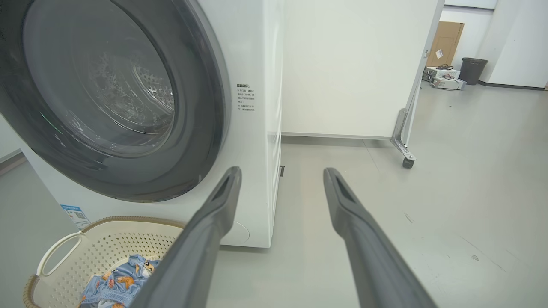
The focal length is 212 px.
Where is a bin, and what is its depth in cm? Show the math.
Position in the image: (473, 71)
Opposite edges: (460, 69), (481, 73)
Span in pixels = sqrt((481 - 460)^2 + (73 - 69)^2) = 21 px
Real span ≈ 22.5 cm
Depth = focal length * real span / span in pixels = 212 * 22.5 / 21 = 227.1 cm
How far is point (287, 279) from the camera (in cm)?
51.0
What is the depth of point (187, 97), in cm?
30.9
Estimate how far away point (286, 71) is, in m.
0.892
